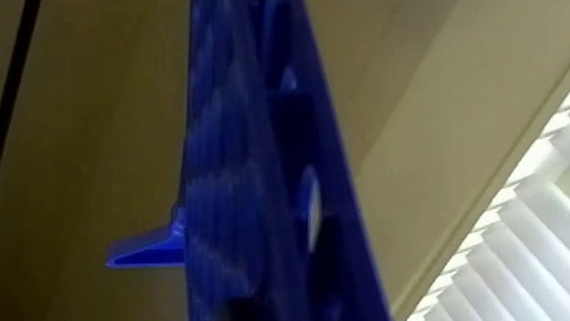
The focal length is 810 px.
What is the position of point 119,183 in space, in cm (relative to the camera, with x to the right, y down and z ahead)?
(-25.2, 3.4, 122.4)

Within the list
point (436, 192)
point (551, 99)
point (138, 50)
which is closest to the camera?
point (551, 99)

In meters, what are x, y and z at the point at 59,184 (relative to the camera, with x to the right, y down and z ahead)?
(-0.379, 0.039, 1.337)

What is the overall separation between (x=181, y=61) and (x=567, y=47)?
590 mm

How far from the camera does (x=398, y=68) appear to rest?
0.713m

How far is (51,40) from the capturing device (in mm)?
1187

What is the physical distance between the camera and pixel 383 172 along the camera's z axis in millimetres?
714

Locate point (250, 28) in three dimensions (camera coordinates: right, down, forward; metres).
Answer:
(-0.007, -0.025, 0.163)

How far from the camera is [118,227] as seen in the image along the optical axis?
3.995ft

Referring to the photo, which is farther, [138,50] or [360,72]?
[138,50]

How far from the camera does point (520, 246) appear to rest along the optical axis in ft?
2.061

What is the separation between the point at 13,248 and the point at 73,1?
480mm

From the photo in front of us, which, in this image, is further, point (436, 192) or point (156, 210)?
point (156, 210)

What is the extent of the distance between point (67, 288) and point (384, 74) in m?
0.864

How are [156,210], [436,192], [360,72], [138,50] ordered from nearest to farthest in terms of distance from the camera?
[436,192] → [360,72] → [156,210] → [138,50]

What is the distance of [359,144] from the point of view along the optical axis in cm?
74.2

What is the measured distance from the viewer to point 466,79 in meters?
0.657

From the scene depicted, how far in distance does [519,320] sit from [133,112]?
28.86 inches

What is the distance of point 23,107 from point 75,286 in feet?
1.062

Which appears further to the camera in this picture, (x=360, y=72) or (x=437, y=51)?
(x=360, y=72)

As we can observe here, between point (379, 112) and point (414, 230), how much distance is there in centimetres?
11.2

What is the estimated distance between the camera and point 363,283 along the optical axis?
0.404 feet

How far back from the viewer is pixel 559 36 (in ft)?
1.971
